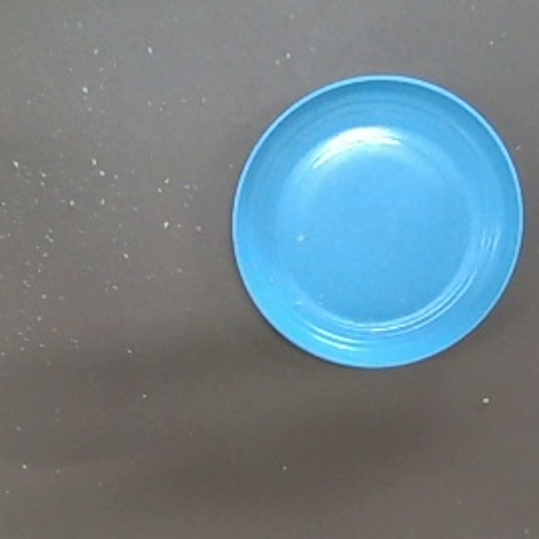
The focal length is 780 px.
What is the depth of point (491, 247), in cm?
54.0
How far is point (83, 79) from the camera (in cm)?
52.4
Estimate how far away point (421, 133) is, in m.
0.525
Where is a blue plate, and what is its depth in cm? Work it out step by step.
Pixel: (377, 209)
Opposite edges: (233, 221), (521, 221)
Size in the image = 521 - 233 = 288 px
True size ~ 19.7 cm
Distance = focal length * true size / size in the image = 780 * 19.7 / 288 = 53.4 cm
